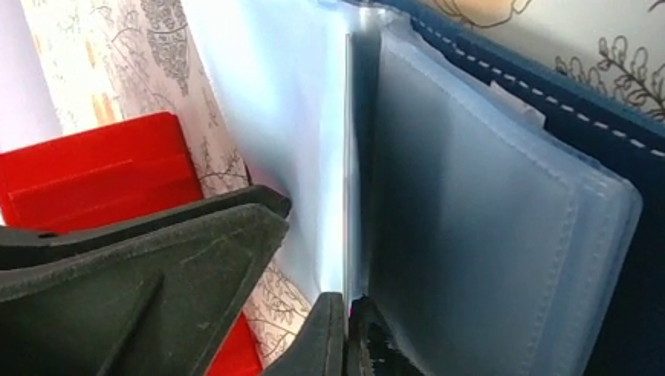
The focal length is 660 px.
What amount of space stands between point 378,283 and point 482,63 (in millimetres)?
58

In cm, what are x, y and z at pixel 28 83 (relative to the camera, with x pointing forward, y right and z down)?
(68.5, -30.8, -10.6)

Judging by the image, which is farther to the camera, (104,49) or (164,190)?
(104,49)

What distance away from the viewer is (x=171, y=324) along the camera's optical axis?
6.92 inches

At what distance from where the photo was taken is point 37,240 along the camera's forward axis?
208 mm

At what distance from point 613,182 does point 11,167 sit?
0.236 m

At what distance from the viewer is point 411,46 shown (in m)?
0.118

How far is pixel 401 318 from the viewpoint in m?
0.139

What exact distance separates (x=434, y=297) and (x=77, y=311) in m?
0.099

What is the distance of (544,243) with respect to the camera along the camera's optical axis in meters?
0.091

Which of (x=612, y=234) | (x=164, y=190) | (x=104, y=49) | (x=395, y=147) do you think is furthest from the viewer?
(x=104, y=49)

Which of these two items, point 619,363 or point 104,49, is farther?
point 104,49

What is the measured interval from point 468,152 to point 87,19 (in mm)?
353

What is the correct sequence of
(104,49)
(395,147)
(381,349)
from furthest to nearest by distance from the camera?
1. (104,49)
2. (395,147)
3. (381,349)

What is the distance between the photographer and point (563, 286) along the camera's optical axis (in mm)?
90

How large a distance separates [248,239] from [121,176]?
0.392 ft

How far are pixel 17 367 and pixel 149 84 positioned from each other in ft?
0.575

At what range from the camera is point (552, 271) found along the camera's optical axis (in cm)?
9.1

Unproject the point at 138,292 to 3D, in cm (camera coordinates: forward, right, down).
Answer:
(17.2, -5.0, 2.7)

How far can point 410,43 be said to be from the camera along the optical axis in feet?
0.391

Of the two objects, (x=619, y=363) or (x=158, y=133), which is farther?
(x=158, y=133)

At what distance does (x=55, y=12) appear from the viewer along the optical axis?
1.595 feet

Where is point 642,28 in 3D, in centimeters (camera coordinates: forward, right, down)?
(8.9, 4.2, -2.1)
